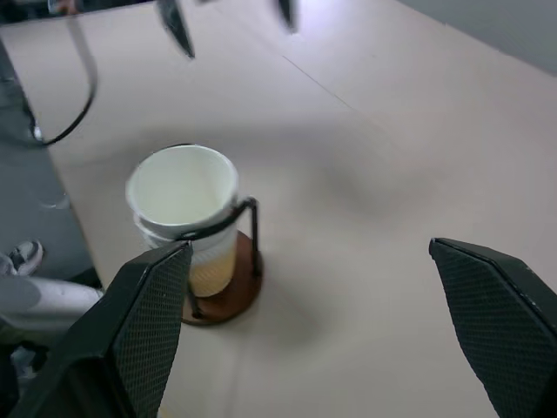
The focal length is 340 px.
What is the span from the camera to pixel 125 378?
6.0 cm

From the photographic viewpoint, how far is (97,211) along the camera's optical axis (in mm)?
356

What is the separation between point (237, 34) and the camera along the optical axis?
1.993 feet

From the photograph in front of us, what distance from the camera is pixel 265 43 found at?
59.1 centimetres

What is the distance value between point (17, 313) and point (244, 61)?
1.568ft

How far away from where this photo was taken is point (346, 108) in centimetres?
49.5

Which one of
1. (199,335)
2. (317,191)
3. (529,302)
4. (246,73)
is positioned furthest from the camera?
(246,73)

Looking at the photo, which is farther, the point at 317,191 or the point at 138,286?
the point at 317,191

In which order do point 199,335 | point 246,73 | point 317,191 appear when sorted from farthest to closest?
point 246,73 → point 317,191 → point 199,335

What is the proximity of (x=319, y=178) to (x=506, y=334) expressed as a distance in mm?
342

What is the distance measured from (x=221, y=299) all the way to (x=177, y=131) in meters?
0.24

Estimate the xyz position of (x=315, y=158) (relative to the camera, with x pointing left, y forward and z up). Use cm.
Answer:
(-5.2, 42.6, 6.3)

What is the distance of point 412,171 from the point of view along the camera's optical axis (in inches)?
16.84

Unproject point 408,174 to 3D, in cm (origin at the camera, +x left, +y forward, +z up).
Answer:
(-16.7, 42.4, 4.4)

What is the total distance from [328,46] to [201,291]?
1.672 ft

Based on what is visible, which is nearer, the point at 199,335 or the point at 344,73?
the point at 199,335

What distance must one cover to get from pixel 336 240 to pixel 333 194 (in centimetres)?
6.3

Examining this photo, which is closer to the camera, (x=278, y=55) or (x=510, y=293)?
(x=510, y=293)

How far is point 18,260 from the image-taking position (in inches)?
41.67

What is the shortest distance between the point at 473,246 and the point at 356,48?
610 mm

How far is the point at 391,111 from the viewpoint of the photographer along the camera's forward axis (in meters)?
0.50

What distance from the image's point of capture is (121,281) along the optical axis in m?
0.07

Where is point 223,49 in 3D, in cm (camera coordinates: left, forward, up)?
(8.4, 57.1, 26.8)
